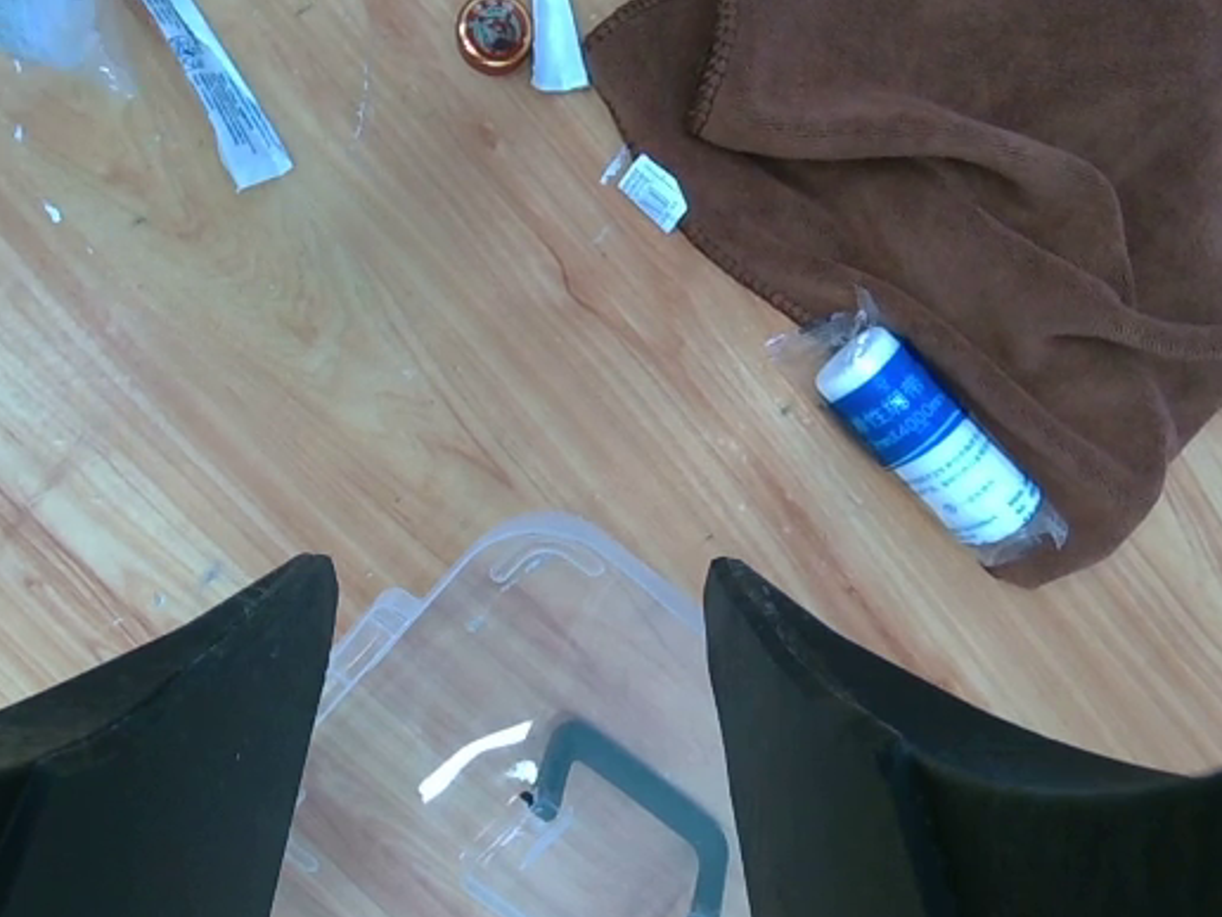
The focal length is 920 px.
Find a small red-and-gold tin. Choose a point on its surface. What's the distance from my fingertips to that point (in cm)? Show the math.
Where the fingertips would meet: at (516, 579), depth ≈ 14.9 cm
Small red-and-gold tin: at (493, 20), depth ≈ 30.5 cm
Ahead = object depth − fingertip depth = 30.5 − 14.9 = 15.6 cm
Right of the fingertips ≈ -1.5 cm
Down from the fingertips ≈ -16.5 cm
Distance = √(ahead² + right² + down²) = √(15.6² + (-1.5)² + (-16.5)²) = 22.8 cm
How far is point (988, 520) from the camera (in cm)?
31.5
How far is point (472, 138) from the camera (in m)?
0.311
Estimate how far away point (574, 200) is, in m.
0.318
